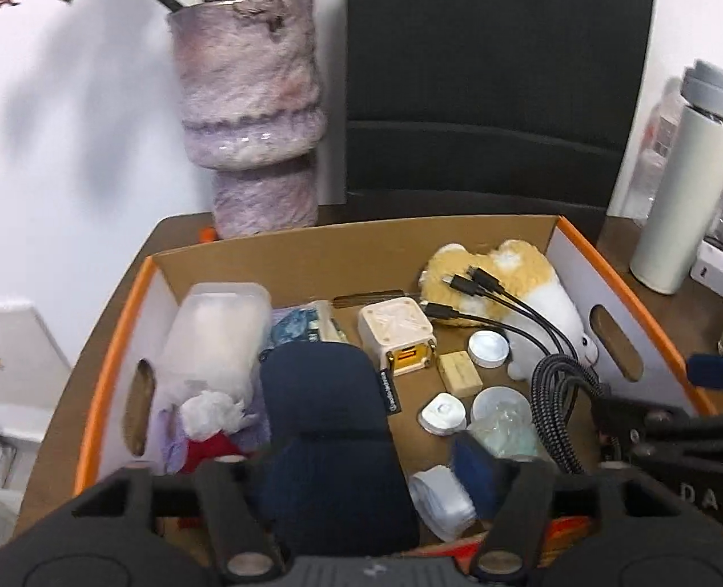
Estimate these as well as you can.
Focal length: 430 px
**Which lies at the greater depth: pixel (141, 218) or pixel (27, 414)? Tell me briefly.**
Pixel (27, 414), it's more distant.

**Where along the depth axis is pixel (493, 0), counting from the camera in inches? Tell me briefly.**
Somewhere near 10.3 in.

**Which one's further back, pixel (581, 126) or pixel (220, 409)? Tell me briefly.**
Pixel (581, 126) is farther.

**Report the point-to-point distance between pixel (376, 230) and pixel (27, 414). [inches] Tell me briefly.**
Roughly 42.6 in.

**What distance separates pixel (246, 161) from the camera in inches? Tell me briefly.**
It's about 13.0 in away.

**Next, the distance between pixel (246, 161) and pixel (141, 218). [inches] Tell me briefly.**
Best guess: 10.3 in.

